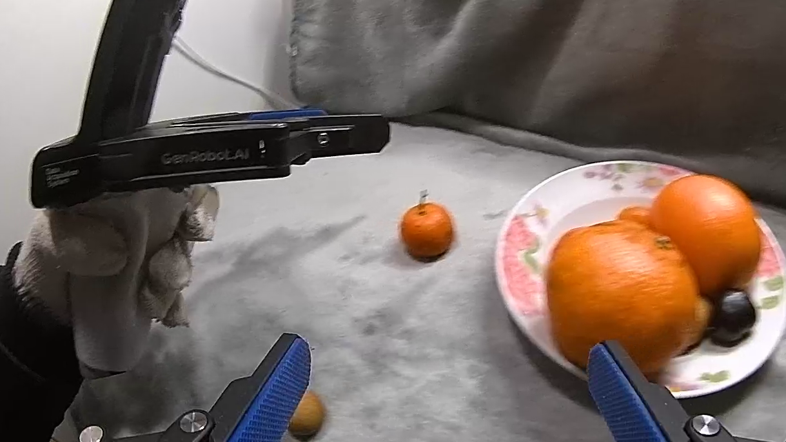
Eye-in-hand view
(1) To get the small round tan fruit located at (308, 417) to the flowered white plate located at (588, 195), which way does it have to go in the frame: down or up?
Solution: up
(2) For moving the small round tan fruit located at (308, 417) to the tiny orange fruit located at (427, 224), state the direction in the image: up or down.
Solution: up
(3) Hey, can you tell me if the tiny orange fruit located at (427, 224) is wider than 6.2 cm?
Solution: nope
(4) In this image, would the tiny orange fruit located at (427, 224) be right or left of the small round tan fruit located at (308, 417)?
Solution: right
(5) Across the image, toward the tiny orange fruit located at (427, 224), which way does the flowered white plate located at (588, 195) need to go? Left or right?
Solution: left
